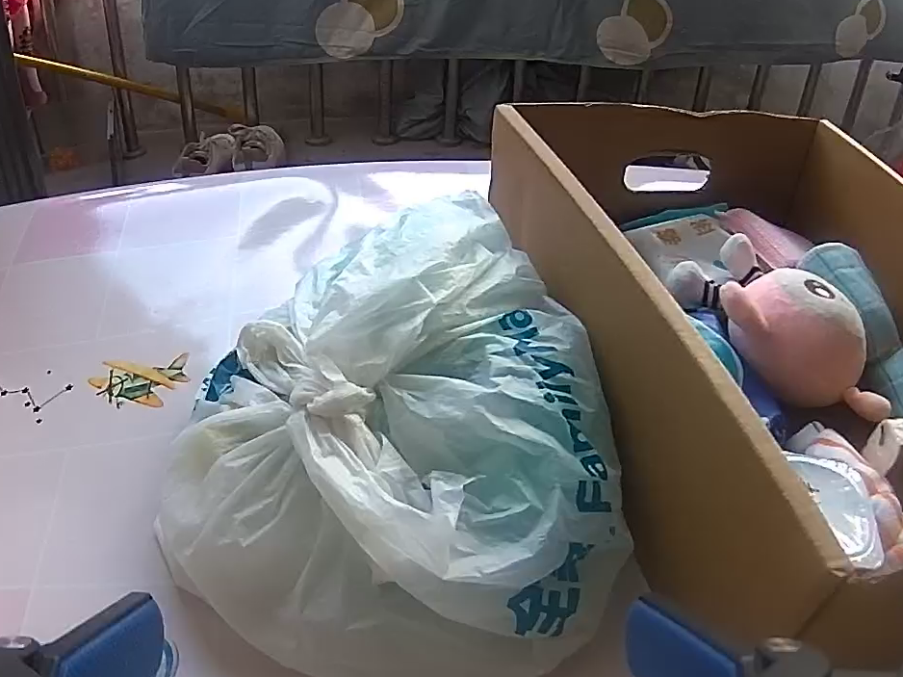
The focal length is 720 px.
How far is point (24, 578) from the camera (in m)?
0.341
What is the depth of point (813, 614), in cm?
20.3
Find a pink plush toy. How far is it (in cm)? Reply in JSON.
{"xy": [807, 340], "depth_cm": 35.6}
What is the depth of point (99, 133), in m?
1.440
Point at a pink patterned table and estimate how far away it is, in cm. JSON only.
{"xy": [2, 470], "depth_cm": 39.2}
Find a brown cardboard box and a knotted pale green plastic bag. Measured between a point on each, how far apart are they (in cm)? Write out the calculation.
Brown cardboard box: at (677, 392), depth ≈ 27.1 cm
Knotted pale green plastic bag: at (398, 450), depth ≈ 29.6 cm
Gap across the image ≈ 11.4 cm
Depth gap = 29.6 - 27.1 = 2.5 cm
Distance = √(gap across the image² + depth gap²) = √(11.4² + 2.5²) = 11.7 cm
